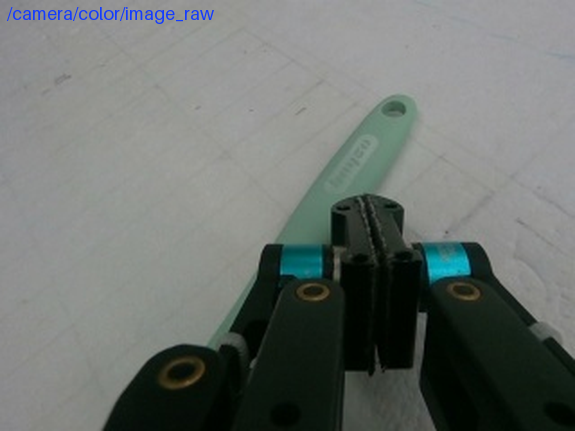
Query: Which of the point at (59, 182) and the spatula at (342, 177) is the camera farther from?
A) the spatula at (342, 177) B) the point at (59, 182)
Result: B)
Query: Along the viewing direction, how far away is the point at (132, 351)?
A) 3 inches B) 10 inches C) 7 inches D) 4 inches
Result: D)
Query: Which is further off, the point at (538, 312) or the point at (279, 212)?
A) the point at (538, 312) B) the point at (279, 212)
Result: B)
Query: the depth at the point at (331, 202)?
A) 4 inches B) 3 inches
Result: A)
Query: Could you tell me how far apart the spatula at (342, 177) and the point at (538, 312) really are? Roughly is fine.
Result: 2 inches
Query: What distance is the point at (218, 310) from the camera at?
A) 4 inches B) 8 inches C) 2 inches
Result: A)
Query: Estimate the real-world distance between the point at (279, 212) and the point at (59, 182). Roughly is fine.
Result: 4 inches
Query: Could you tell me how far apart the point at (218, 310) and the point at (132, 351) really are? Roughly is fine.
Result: 1 inch
